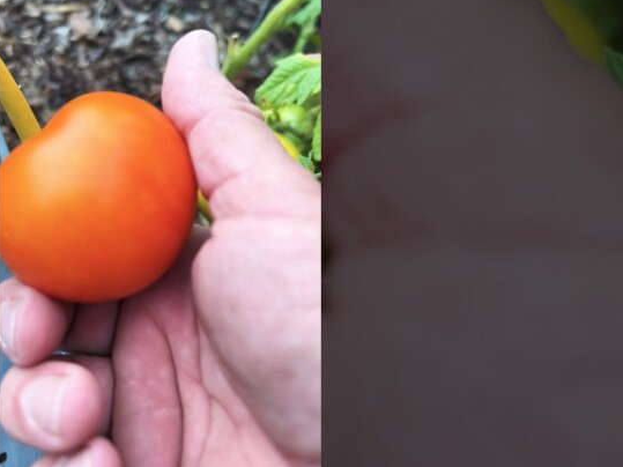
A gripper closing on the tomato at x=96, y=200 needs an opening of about 64 mm.
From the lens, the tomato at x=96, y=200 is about 343 mm away.
